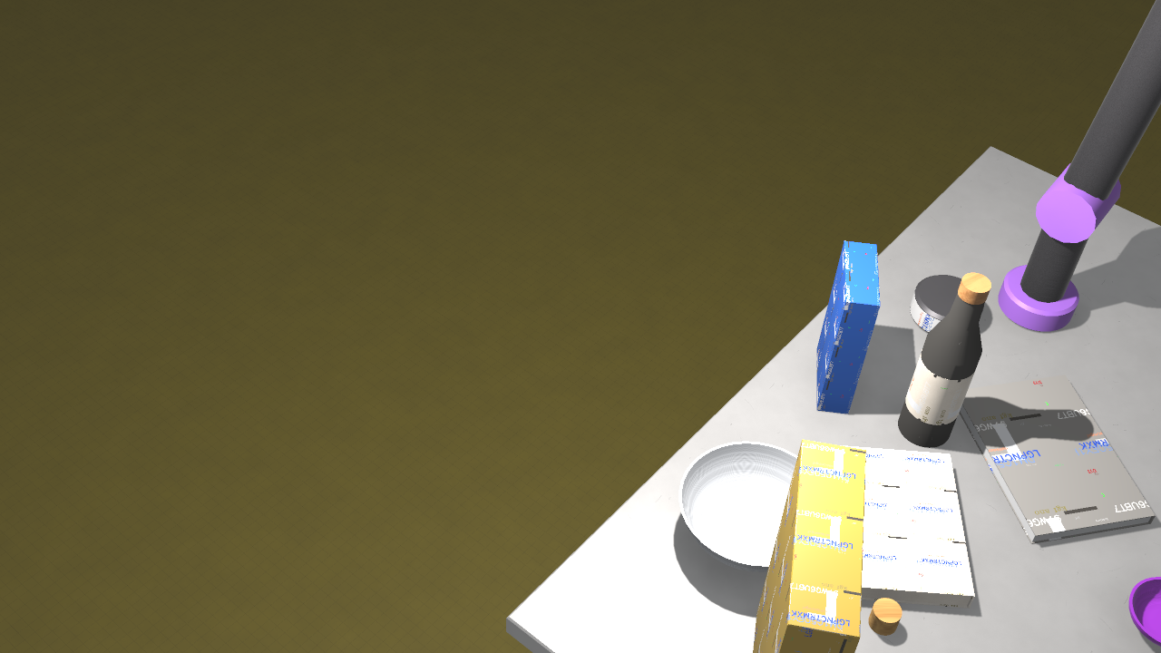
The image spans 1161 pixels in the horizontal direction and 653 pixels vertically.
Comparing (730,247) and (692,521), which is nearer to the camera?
(692,521)

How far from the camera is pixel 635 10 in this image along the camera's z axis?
353.3 cm

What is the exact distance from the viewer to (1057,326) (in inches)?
62.84

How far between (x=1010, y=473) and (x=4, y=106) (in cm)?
261.0

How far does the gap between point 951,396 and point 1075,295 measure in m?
0.31

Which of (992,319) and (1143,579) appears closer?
(1143,579)

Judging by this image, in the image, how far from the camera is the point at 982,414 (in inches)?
58.39

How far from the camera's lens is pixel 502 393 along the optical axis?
2.54m

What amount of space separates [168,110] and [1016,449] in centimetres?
234.4

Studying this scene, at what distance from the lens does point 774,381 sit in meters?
1.53

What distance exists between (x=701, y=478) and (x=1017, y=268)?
546 millimetres

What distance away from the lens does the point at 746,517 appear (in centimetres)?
138.1

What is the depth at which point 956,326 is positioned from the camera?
53.10 inches

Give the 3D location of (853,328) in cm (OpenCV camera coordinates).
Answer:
(29.6, 0.2, 139.6)

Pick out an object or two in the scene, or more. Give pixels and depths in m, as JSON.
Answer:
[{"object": "book", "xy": [1052, 460], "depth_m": 1.439}]

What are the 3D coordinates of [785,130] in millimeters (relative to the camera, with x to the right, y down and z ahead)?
(505, -484, 3182)

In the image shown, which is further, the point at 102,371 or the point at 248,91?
the point at 248,91

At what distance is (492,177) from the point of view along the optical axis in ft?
9.86
